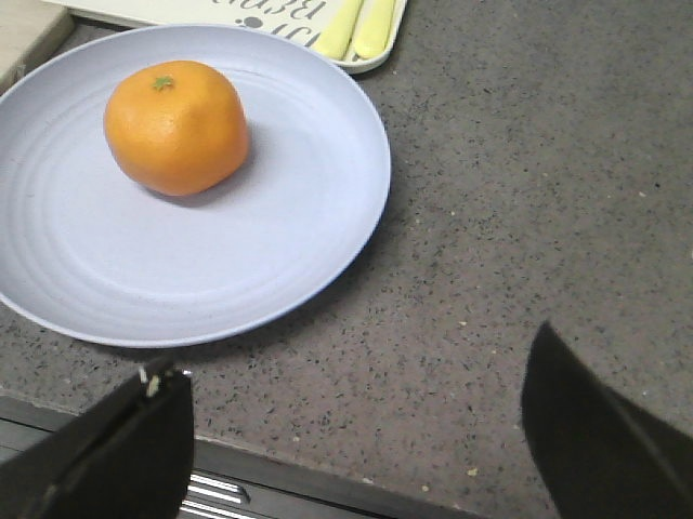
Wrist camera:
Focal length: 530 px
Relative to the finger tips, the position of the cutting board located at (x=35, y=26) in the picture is higher.
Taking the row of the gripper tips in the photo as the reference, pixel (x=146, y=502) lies below it.
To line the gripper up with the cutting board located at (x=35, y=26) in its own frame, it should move 212 mm to the left and 83 mm up.
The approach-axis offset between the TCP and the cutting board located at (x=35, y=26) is 290 mm.
